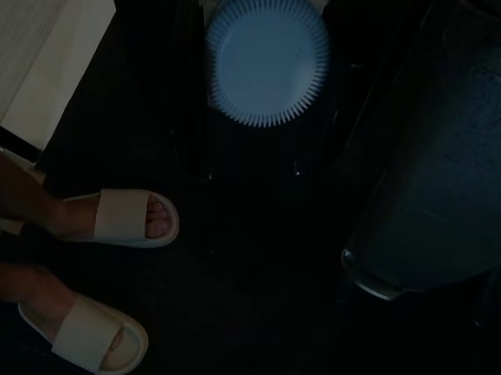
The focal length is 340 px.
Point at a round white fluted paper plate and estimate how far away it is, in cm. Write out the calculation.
Position in the image: (267, 45)
Edges: (210, 63), (328, 63)
Size in the image = 328 - 210 = 118 px
True size ≈ 2.5 cm
Distance = focal length * true size / size in the image = 340 * 2.5 / 118 = 7.2 cm
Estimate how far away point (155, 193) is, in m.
0.58
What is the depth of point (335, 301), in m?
0.54
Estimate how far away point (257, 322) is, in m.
0.54
